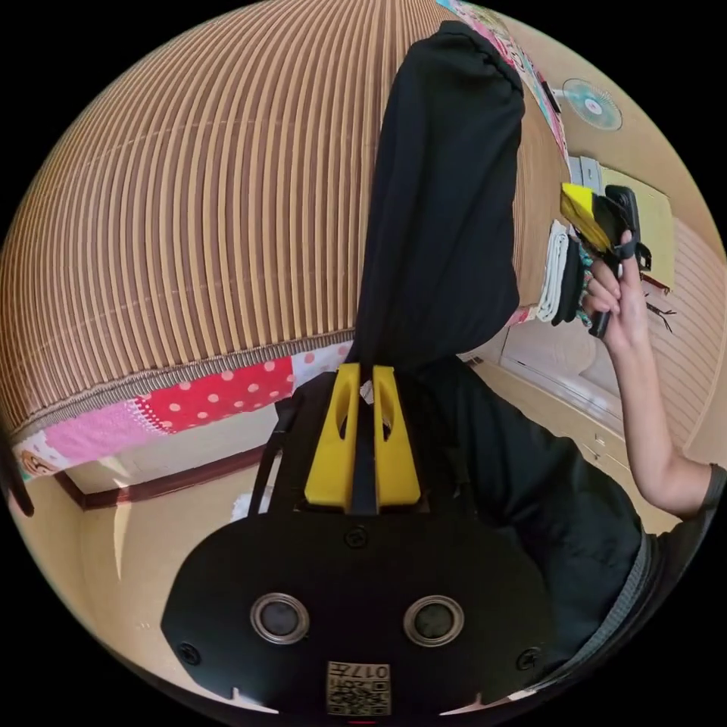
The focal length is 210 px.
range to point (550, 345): 1718 millimeters
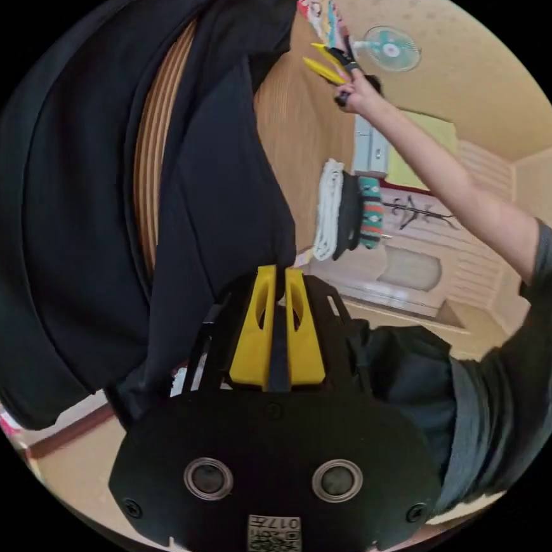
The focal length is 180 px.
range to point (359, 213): 663 millimeters
